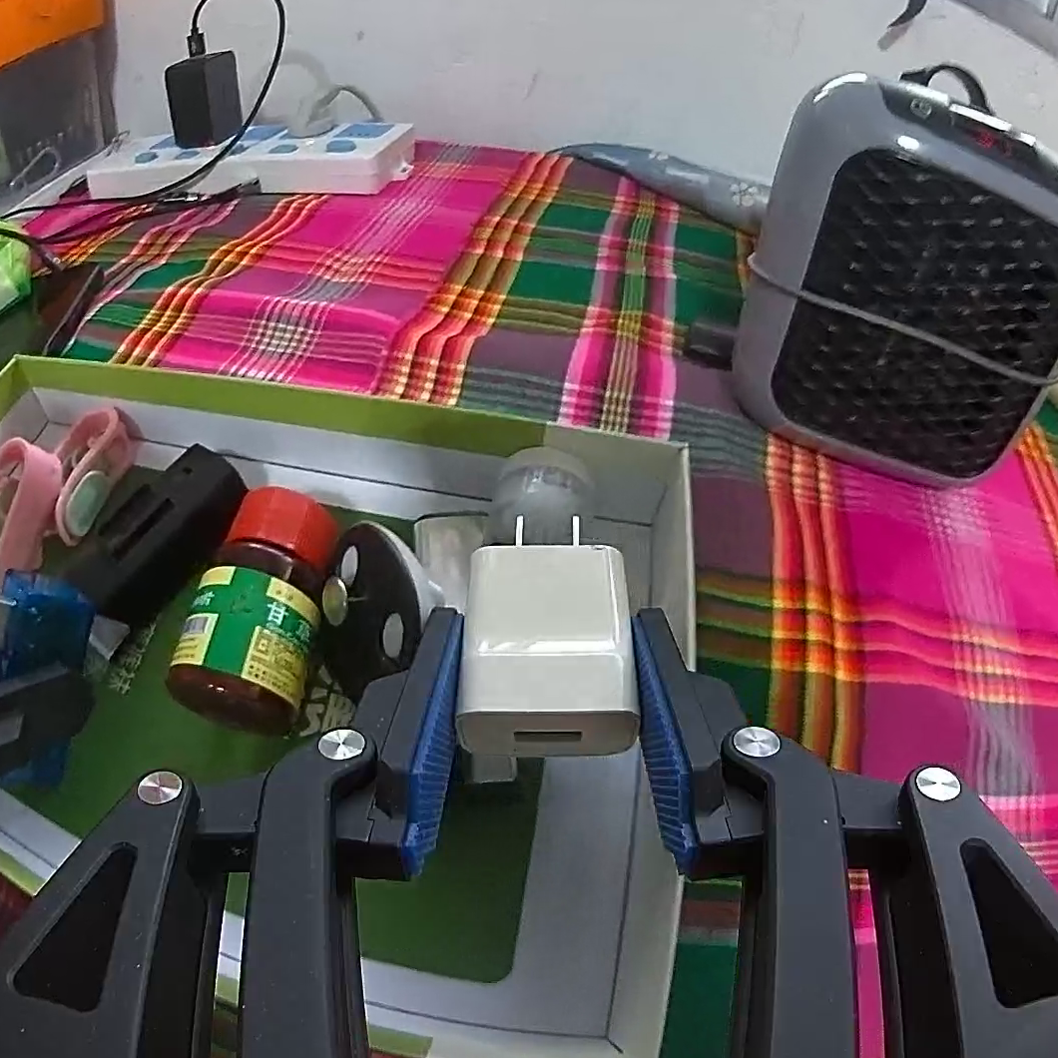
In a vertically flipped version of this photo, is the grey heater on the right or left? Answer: right
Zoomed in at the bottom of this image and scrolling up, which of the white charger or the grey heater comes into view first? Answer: the white charger
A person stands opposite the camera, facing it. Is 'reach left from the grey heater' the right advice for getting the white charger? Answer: no
